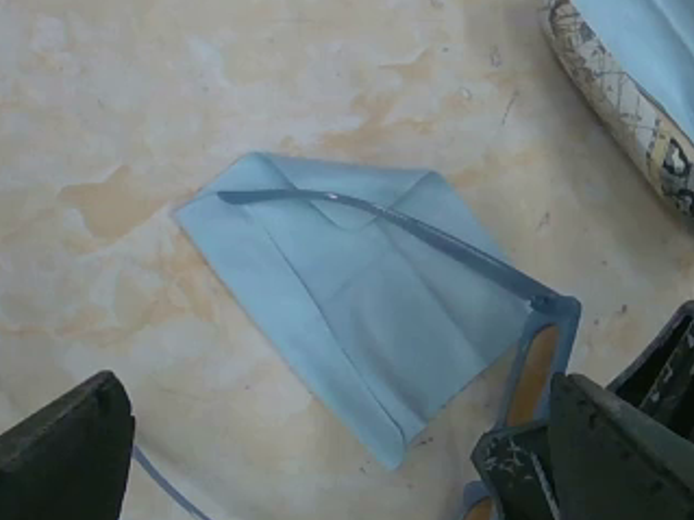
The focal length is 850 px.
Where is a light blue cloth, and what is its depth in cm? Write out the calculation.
Position in the image: (383, 325)
Endpoints: (268, 154), (462, 387)
Size in the image = √((462 − 268)² + (387 − 154)²) = 303 px
Actual size ≈ 12.9 cm
Distance from the camera = focal length × actual size ÷ size in the image = 850 × 12.9 ÷ 303 = 36.2 cm
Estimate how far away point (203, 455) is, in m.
0.338
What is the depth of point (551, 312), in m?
0.372
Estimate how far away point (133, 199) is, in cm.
35.3
